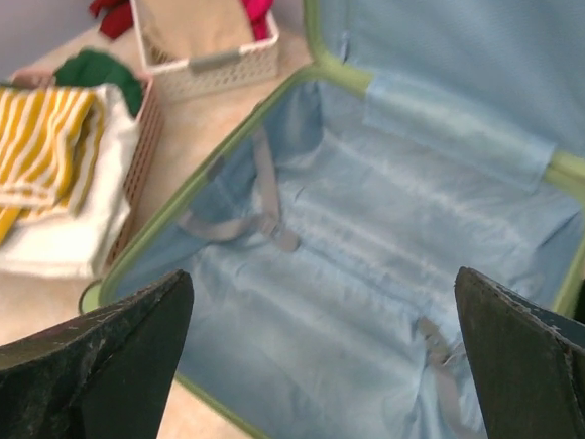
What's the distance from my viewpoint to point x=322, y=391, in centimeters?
49.9 cm.
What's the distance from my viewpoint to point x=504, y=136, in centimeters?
49.1 cm.
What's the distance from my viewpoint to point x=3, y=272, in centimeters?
61.8 cm.
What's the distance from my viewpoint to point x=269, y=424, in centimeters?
47.9 cm.
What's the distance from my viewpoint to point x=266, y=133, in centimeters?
58.6 cm.
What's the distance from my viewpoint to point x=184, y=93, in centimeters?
72.9 cm.
